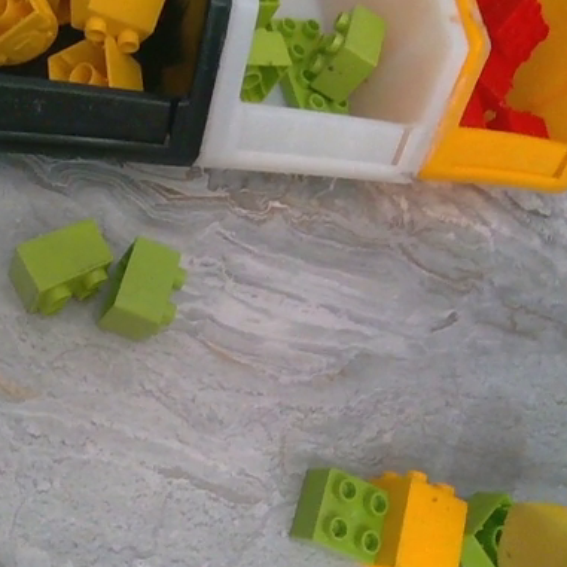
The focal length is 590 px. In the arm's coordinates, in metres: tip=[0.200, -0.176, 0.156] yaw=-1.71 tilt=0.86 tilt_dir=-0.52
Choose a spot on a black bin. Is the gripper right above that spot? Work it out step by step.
Black bin: at (45, 115)
Where the gripper would land: (58, 526)
Error right in the picture ≈ -0.024 m
Error up in the picture ≈ 0.147 m
Picture right, in the arm's axes = (cos(yaw), sin(yaw)) = (cos(-1.71), sin(-1.71)) = (-0.139, -0.990)
Picture up, in the arm's axes = (-sin(yaw), cos(yaw)) = (0.990, -0.139)
Move = error right × picture right + error up × picture up = -0.024 × (-0.139, -0.990) + 0.147 × (0.990, -0.139) = (0.149, 0.003) m
Target = tip + move = (0.200, -0.176) + (0.149, 0.003) = (0.349, -0.173) m
Length of the move = √(0.149² + 0.003²) = 0.149 m
Lined up (within 0.02 m)? 0.149 ≥ 0.02, so no
